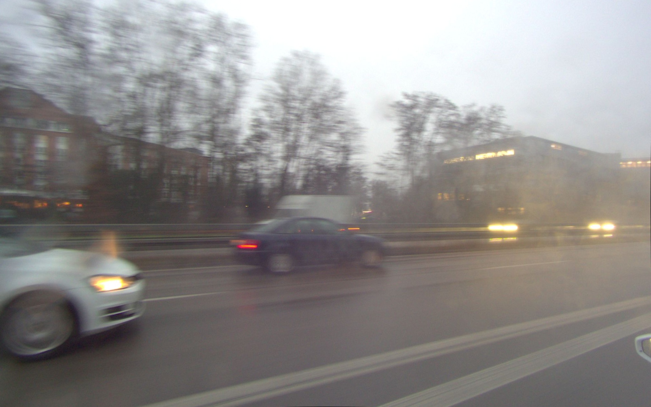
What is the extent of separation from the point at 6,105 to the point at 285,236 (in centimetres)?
2868

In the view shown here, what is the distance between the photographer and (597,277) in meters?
7.73

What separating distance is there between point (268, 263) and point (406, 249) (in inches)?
287

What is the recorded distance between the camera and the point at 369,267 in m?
9.01

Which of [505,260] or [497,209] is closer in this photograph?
[505,260]

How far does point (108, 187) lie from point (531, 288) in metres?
32.7

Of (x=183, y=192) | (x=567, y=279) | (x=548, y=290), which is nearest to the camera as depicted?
(x=548, y=290)

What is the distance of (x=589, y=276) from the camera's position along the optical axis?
777 cm

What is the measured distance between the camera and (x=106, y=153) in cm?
2448

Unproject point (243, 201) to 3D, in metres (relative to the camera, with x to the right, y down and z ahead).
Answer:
(-9.29, -0.49, 36.72)

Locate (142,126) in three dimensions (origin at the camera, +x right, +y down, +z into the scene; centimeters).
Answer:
(-1520, -630, 2741)

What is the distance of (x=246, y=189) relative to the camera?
120 feet

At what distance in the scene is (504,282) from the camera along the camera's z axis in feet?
23.2

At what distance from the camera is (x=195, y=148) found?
33.9m

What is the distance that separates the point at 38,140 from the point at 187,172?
6832 centimetres

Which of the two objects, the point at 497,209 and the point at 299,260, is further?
the point at 497,209

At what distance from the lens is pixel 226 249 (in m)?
7.42

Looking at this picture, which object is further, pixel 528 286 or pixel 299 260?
pixel 299 260

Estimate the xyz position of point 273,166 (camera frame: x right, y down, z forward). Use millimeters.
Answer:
(-5918, -4128, 36100)

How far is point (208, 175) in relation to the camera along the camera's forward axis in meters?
37.1

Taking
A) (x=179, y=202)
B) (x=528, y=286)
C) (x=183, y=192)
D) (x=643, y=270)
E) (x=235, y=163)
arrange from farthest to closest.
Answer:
(x=235, y=163) > (x=183, y=192) > (x=179, y=202) > (x=643, y=270) > (x=528, y=286)

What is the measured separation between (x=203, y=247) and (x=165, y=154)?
29.3 meters

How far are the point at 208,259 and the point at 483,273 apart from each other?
648 cm
